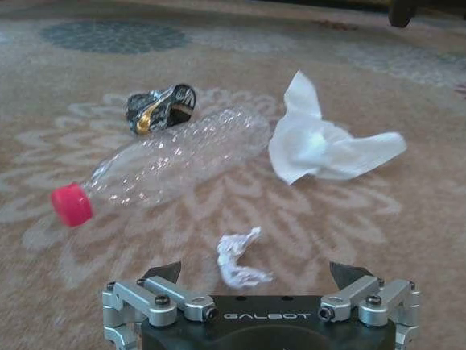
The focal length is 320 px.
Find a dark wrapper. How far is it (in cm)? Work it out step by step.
Position in the image: (160, 107)
Opposite edges: (126, 117), (196, 101)
Apparent size = √((196 - 126)² + (117 - 101)²) = 72 px
True size ≈ 9.1 cm
Distance from the camera = focal length · true size / apparent size = 320 · 9.1 / 72 = 40.4 cm
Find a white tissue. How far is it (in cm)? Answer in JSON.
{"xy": [325, 145], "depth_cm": 35.2}
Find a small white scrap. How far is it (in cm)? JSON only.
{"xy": [233, 275], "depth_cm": 23.5}
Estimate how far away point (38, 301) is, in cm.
20.9
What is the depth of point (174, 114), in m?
0.384
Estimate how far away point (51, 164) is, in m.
0.334
